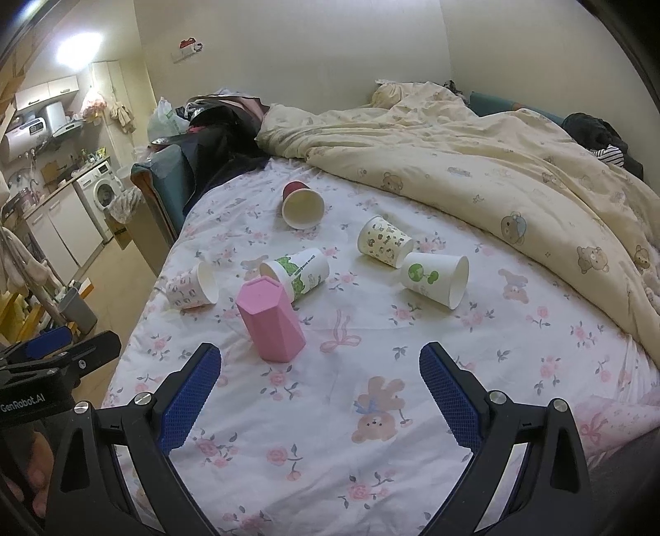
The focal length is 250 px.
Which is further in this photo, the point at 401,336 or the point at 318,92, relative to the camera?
the point at 318,92

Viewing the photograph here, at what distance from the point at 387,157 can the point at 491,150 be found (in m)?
0.309

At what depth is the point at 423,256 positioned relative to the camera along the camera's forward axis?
321 millimetres

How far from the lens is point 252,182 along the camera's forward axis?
73.6 cm

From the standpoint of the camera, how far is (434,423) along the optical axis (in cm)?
20.1

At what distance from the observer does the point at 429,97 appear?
963 millimetres

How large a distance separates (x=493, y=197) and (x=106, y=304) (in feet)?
6.487

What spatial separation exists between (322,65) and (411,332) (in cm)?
164.2

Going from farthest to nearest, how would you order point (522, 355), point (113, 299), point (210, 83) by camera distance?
point (113, 299) → point (210, 83) → point (522, 355)

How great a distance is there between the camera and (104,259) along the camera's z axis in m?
1.758

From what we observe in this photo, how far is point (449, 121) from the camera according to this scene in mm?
857

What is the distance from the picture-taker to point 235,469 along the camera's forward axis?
19.1cm

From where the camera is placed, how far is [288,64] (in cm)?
117.5

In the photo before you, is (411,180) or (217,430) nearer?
(217,430)

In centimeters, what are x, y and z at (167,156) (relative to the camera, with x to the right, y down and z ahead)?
(-41.7, -32.3, 54.9)

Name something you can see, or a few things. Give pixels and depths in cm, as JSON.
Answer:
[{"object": "green-print cup", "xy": [301, 272], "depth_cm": 33.8}, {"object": "floral sheet", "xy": [371, 454], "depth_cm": 18.9}, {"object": "pink cup", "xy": [270, 324], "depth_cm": 25.5}]

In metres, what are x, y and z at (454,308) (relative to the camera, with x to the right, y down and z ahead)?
(0.177, 0.045, 0.300)

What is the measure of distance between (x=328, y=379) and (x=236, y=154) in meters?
1.096
